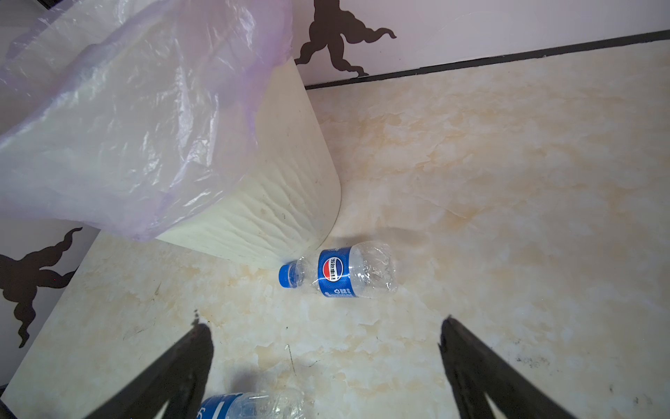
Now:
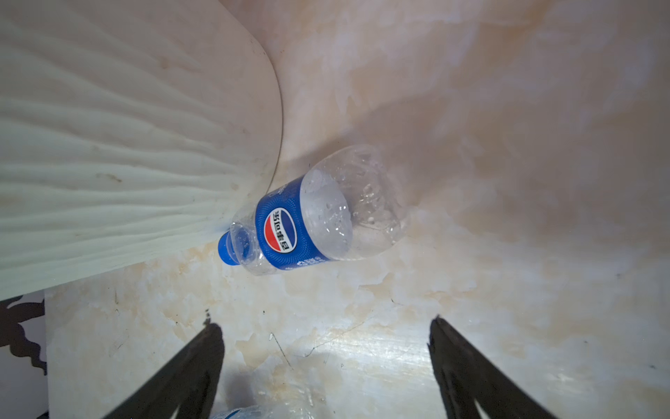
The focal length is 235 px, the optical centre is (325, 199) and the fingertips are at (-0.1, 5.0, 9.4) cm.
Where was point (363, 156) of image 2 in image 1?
[381, 248]
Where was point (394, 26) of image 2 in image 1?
[408, 194]
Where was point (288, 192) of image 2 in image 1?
[342, 251]
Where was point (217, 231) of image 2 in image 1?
[280, 261]
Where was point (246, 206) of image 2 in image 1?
[304, 253]
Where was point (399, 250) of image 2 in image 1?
[387, 307]
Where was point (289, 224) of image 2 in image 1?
[339, 266]
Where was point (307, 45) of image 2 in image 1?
[362, 184]
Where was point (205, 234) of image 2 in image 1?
[265, 262]
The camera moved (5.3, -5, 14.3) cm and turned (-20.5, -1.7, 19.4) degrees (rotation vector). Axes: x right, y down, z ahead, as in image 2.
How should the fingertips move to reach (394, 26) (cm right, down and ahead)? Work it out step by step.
Same point in image 1: (408, 194)
Lens distortion: small, but non-square pixels can throw off triangulation
Estimated depth ≈ 17.0 cm
Right of the camera ≈ 5.0 cm
Down from the camera ≈ -11.7 cm
Offset = (right, down, depth) − fingertips = (5.0, -11.7, 17.0) − (-0.1, 5.0, 9.4) = (5.1, -16.7, 7.6) cm
Would the fingertips close on that exact spot? no
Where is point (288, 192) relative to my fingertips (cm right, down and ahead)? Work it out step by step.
Same point in image 1: (342, 251)
Lens distortion: small
With the camera's turn undone = (342, 251) rotated by (20.5, 1.7, -19.4) degrees = (351, 158)
Disparity in x = 351 − 288 = 63 px
Pixels from centre = 351 − 325 = 26 px
Depth = (focal length × move right − pixels from centre × move ahead) / disparity = (235 × 5.3 − 26 × 14.3) / 63 = (1245.5 − 371.8) / 63 = 873.7 / 63 = 13.9 cm
Right of the camera = (x − centre x) × depth / focal length = (288 − 325) × 13.9 / 235 = -2.2 cm
Down from the camera = (y − centre y) × depth / focal length = (192 − 199) × 13.9 / 235 = -0.4 cm
Offset = (right, down, depth) − fingertips = (-2.2, -0.4, 13.9) − (-0.1, 5.0, 9.4) = (-2.1, -5.4, 4.5) cm
Would the fingertips close on that exact spot? no
